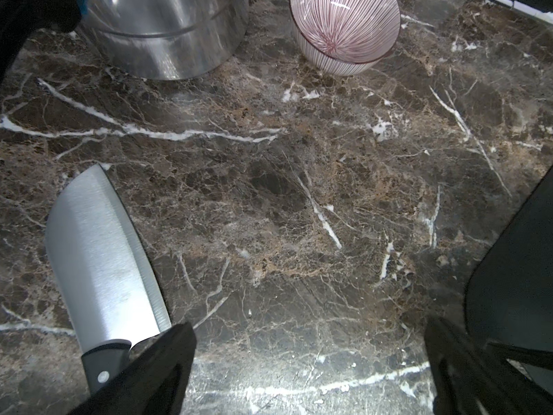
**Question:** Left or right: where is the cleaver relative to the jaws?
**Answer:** left

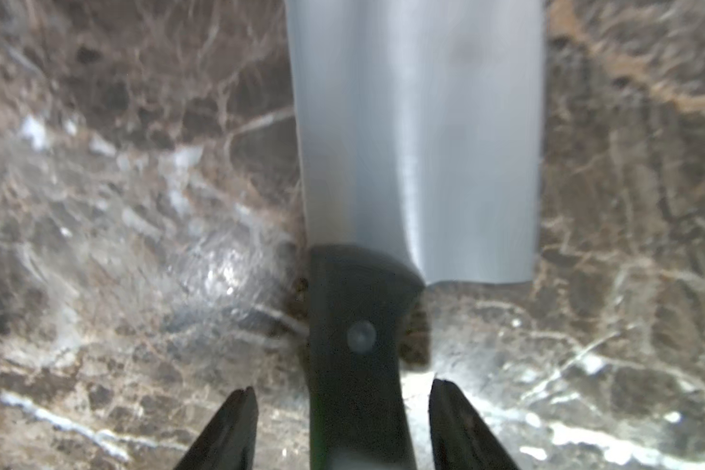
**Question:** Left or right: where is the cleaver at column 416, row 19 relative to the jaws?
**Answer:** right

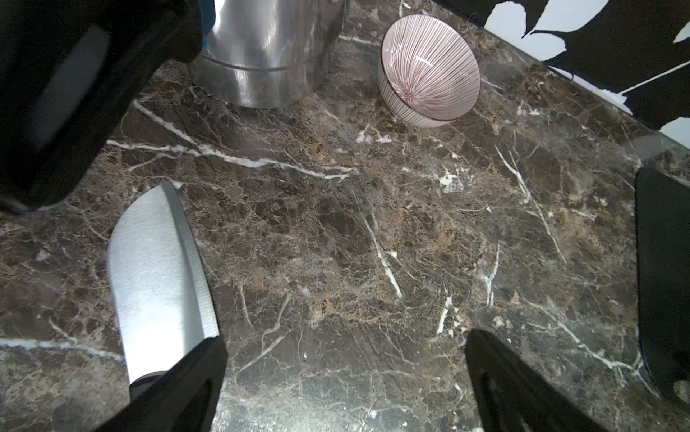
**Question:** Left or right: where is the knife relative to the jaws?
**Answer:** left

